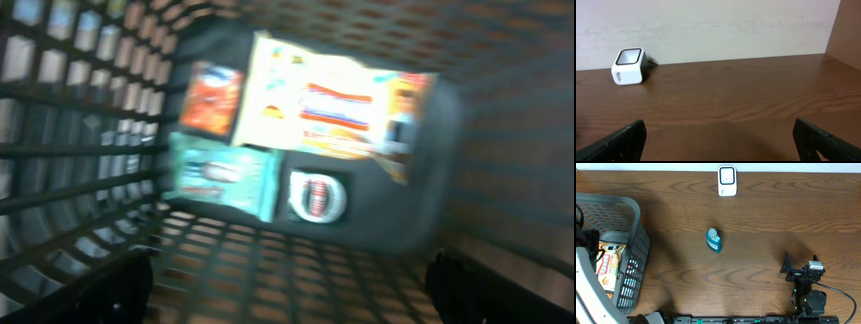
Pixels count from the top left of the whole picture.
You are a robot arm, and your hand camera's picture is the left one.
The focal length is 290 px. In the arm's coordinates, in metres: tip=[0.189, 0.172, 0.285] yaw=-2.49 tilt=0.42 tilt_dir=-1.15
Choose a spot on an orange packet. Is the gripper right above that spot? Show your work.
Orange packet: at (211, 97)
Spot straight below the gripper: (266, 180)
Gap right in the picture ≈ -0.063 m
Gap up in the picture ≈ 0.094 m
Picture right, in the arm's axes = (cos(yaw), sin(yaw)) = (cos(-2.49), sin(-2.49)) = (-0.795, -0.606)
Picture up, in the arm's axes = (-sin(yaw), cos(yaw)) = (0.606, -0.795)
Move = gap right × picture right + gap up × picture up = -0.063 × (-0.795, -0.606) + 0.094 × (0.606, -0.795) = (0.107, -0.037) m
New position = tip + move = (0.189, 0.172) + (0.107, -0.037) = (0.296, 0.135) m
Length of the move = √(0.107² + (-0.037)²) = 0.113 m
Lined up (within 0.02 m)? 0.113 ≥ 0.02, so no
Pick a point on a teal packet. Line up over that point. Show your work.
Teal packet: at (220, 180)
Spot straight below the gripper: (266, 180)
Gap right in the picture ≈ -0.052 m
Gap up in the picture ≈ 0.001 m
Picture right, in the arm's axes = (cos(yaw), sin(yaw)) = (cos(-2.49), sin(-2.49)) = (-0.795, -0.606)
Picture up, in the arm's axes = (-sin(yaw), cos(yaw)) = (0.606, -0.795)
Move = gap right × picture right + gap up × picture up = -0.052 × (-0.795, -0.606) + 0.001 × (0.606, -0.795) = (0.042, 0.031) m
New position = tip + move = (0.189, 0.172) + (0.042, 0.031) = (0.231, 0.203) m
Length of the move = √(0.042² + 0.031²) = 0.052 m
Lined up to begin with (within 0.02 m)? 0.052 ≥ 0.02, so no
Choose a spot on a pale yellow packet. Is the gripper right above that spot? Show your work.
Pale yellow packet: at (332, 107)
Spot straight below the gripper: (266, 180)
Gap right in the picture ≈ 0.074 m
Gap up in the picture ≈ 0.086 m
Picture right, in the arm's axes = (cos(yaw), sin(yaw)) = (cos(-2.49), sin(-2.49)) = (-0.795, -0.606)
Picture up, in the arm's axes = (-sin(yaw), cos(yaw)) = (0.606, -0.795)
Move = gap right × picture right + gap up × picture up = 0.074 × (-0.795, -0.606) + 0.086 × (0.606, -0.795) = (-0.007, -0.113) m
New position = tip + move = (0.189, 0.172) + (-0.007, -0.113) = (0.182, 0.059) m
Length of the move = √((-0.007)² + (-0.113)²) = 0.113 m
Lined up (within 0.02 m)? 0.113 ≥ 0.02, so no
